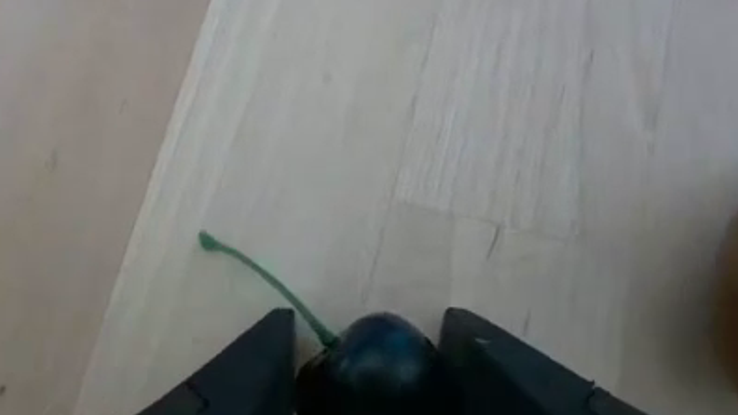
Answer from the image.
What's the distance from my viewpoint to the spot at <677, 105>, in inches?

Its depth is about 4.7 in.

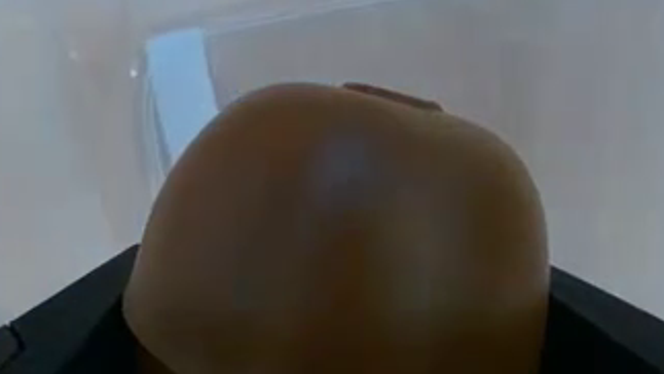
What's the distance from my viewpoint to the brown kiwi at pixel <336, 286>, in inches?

Its depth is about 2.9 in.

